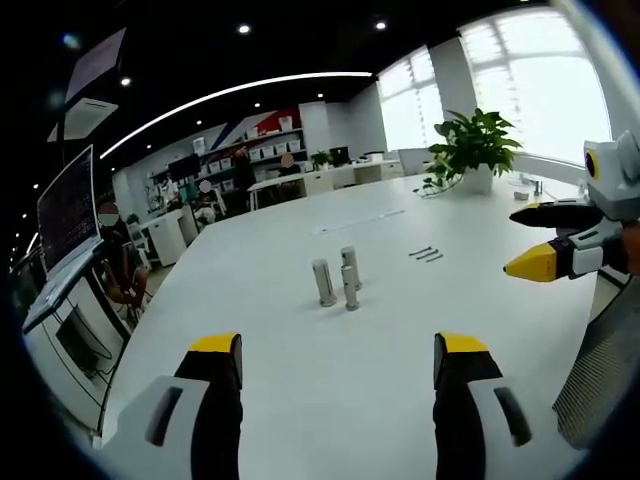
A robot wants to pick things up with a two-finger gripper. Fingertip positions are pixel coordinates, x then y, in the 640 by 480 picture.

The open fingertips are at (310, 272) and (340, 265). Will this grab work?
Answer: No

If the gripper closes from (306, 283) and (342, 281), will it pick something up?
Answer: Yes

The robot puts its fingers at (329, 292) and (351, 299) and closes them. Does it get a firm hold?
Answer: No

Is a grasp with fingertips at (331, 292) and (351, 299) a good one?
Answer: No

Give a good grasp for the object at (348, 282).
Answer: [[336, 290], [363, 285]]

